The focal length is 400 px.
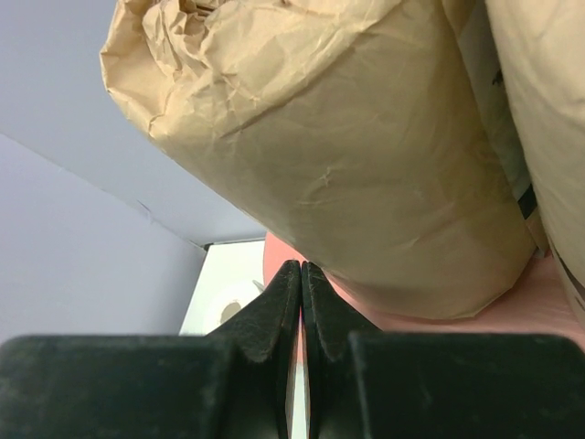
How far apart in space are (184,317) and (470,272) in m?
0.793

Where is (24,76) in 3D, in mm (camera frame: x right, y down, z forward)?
(-338, -180, 507)

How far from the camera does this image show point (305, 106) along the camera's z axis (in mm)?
75

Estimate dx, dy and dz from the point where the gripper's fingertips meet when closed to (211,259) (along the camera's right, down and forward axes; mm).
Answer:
(-175, 67, 709)

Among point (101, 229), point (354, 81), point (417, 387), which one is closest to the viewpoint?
point (417, 387)

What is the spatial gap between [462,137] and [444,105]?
1.2 centimetres

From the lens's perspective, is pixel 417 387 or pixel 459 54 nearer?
pixel 417 387

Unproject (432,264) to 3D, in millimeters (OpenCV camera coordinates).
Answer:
(43, 14, 121)

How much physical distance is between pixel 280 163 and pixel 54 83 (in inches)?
21.46

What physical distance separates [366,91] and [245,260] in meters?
0.731

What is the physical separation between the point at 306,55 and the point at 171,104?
0.110 feet

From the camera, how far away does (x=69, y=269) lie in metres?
0.694

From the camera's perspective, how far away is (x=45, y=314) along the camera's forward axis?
65.6 centimetres

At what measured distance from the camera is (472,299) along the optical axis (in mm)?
137

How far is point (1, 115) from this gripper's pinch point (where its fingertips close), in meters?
0.647

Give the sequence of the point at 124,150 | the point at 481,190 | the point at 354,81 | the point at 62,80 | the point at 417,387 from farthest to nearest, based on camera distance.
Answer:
1. the point at 124,150
2. the point at 62,80
3. the point at 481,190
4. the point at 354,81
5. the point at 417,387

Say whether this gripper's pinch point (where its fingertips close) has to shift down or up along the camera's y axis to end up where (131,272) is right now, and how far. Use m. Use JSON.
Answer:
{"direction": "down", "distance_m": 0.084}

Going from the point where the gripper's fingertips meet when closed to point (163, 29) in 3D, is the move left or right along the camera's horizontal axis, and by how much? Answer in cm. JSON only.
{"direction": "left", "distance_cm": 3.3}

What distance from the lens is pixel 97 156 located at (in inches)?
25.82

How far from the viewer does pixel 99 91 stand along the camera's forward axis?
19.92 inches

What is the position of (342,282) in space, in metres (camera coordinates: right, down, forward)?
(0.017, 0.022, 0.138)

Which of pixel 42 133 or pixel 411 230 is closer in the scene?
pixel 411 230

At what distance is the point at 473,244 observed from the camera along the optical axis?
0.384ft

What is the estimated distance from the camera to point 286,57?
0.074 meters

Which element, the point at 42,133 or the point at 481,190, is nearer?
the point at 481,190

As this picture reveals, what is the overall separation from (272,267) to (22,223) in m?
0.610

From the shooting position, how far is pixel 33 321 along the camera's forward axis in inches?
25.29
